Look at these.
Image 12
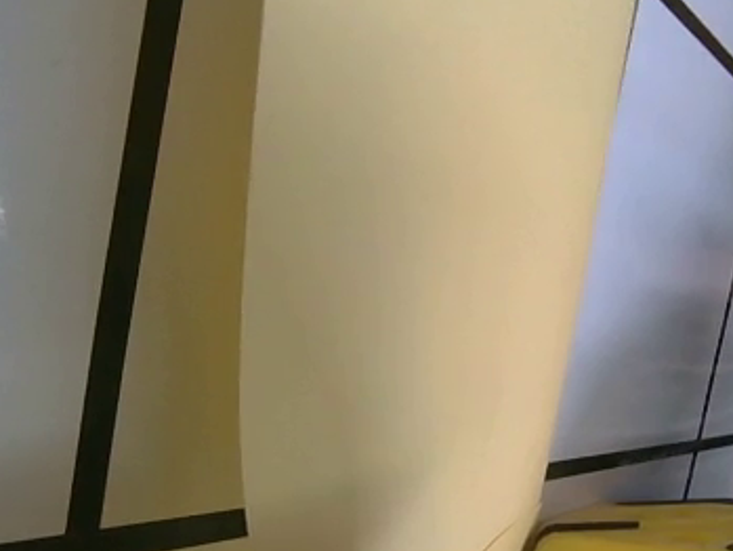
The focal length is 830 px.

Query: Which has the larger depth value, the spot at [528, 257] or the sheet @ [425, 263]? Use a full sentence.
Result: Of the spot at [528, 257] and the sheet @ [425, 263], the one sitting further away is the spot at [528, 257].
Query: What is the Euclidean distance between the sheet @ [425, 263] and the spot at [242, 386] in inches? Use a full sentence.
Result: The vector from the sheet @ [425, 263] to the spot at [242, 386] has a length of 1.3 inches.
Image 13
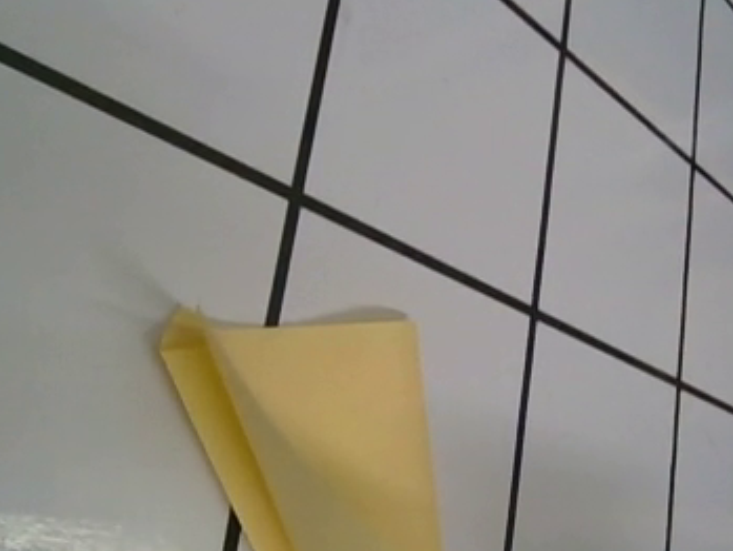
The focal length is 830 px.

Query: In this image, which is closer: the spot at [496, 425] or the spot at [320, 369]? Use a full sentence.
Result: Looking at the spot at [496, 425] and the spot at [320, 369], the camera sits closer to the spot at [320, 369].
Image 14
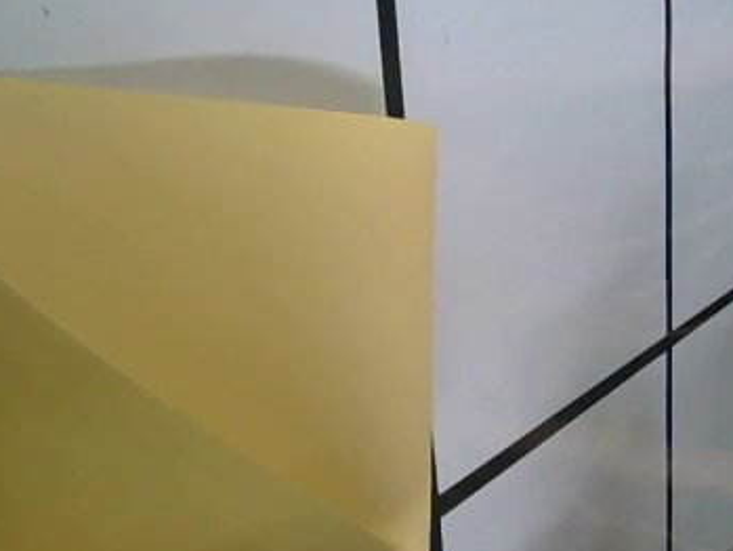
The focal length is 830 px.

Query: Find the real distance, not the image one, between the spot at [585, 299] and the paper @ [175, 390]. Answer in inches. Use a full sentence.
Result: Going straight from the spot at [585, 299] to the paper @ [175, 390] covers 3.9 inches.
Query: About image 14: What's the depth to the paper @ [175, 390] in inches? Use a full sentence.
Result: The camera is separated from the paper @ [175, 390] by 3.5 inches.
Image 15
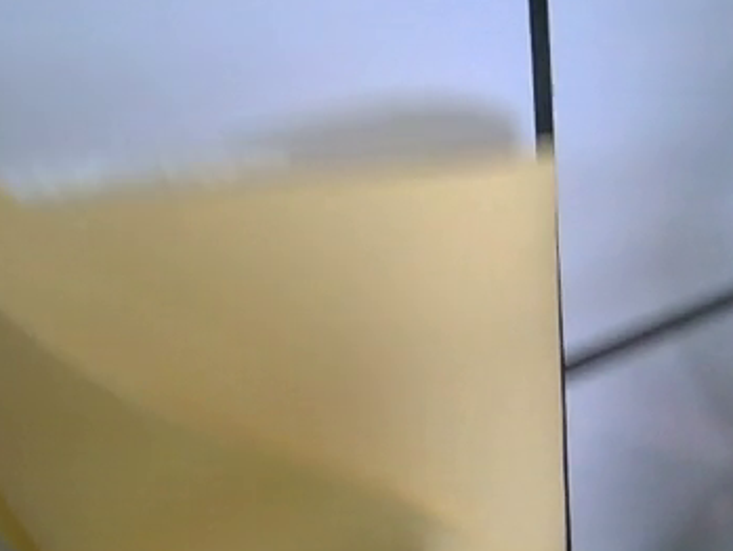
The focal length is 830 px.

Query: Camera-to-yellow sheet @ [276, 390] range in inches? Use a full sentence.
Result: The camera depth at the yellow sheet @ [276, 390] is 3.4 inches.
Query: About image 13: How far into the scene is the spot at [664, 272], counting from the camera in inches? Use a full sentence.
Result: The distance between the lens and the spot at [664, 272] is 13.2 inches.
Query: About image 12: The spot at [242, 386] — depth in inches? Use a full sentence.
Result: Relative to the camera, the spot at [242, 386] sits at a depth of 3.9 inches.
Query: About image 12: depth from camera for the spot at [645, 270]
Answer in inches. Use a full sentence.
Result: From where the picture was taken, the spot at [645, 270] is about 7.3 inches away.
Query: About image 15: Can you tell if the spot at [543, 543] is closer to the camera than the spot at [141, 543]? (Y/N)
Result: N
